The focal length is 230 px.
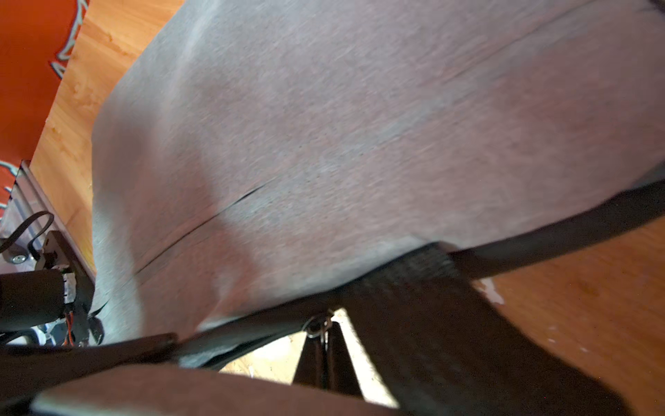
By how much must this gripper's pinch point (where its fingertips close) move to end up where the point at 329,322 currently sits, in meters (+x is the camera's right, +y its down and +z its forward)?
(0.001, -0.005, 0.002)

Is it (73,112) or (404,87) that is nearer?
(404,87)

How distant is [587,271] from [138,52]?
502mm

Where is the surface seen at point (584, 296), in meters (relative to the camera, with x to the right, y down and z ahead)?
(0.132, 0.044, 0.119)

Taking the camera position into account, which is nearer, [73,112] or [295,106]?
[295,106]

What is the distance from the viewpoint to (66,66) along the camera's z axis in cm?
44.2

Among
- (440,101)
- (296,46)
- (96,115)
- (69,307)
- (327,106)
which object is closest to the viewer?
(440,101)

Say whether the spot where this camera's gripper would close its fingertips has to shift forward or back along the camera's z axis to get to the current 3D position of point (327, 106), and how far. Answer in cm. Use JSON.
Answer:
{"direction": "forward", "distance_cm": 3.5}

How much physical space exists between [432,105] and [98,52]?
0.53m

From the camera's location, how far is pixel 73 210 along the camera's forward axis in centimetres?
34.5

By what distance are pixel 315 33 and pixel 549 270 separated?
0.18m

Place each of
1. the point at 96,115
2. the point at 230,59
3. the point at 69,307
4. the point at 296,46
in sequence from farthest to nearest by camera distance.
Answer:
the point at 96,115 > the point at 69,307 > the point at 230,59 > the point at 296,46

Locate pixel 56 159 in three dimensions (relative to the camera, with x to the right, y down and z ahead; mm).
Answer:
(-453, -70, 390)

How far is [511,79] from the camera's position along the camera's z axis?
0.332 feet

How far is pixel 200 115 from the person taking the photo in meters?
0.19

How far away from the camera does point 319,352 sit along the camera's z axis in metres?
0.08

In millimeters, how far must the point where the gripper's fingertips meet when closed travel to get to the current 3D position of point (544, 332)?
119

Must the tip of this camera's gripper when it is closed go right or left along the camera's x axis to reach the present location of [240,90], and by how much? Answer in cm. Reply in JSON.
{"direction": "left", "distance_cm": 6.3}

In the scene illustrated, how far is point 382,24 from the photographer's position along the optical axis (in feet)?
0.41

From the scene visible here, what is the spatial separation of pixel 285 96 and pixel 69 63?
0.54m

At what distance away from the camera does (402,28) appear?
12.0 cm

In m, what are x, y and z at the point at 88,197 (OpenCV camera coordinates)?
(-0.339, -0.009, 0.332)

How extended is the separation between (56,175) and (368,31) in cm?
53.4

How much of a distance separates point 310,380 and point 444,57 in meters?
0.13

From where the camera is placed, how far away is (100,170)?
0.29 m

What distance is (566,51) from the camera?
0.10 metres

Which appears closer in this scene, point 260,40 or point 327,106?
point 327,106
